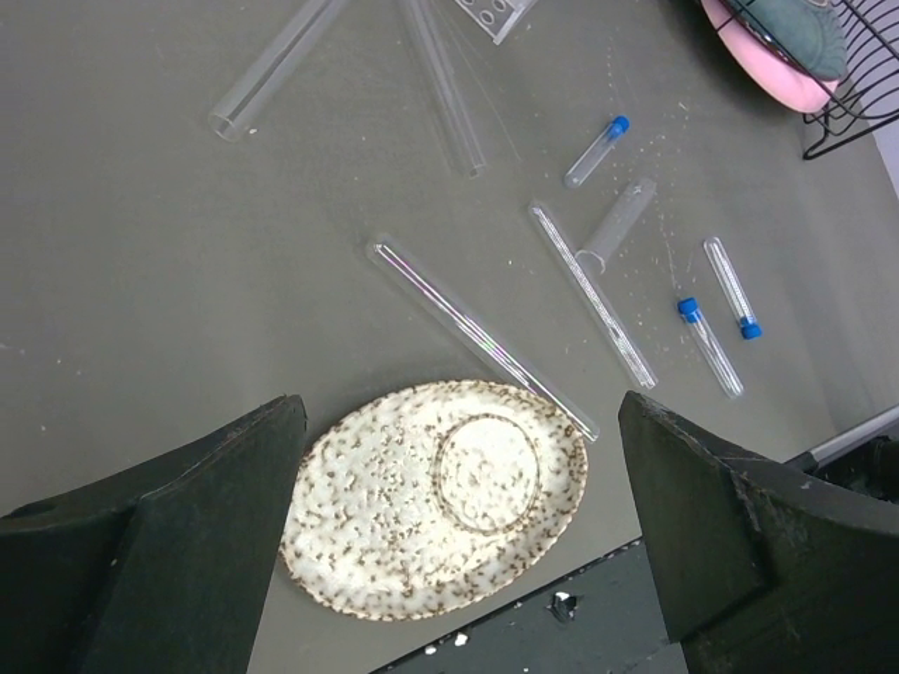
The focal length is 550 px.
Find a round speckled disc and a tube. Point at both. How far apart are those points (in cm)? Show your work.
Round speckled disc: pixel (444, 485), depth ≈ 29.4 cm
Tube: pixel (260, 83), depth ≈ 30.6 cm
Offset across the image ≈ 24.5 cm
Depth offset = 30.6 - 29.4 = 1.2 cm
Total distance = sqrt(offset across the image^2 + depth offset^2) = sqrt(24.5^2 + 1.2^2) = 24.5 cm
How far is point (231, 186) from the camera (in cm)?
28.5
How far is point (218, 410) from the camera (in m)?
0.258
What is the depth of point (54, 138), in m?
0.253
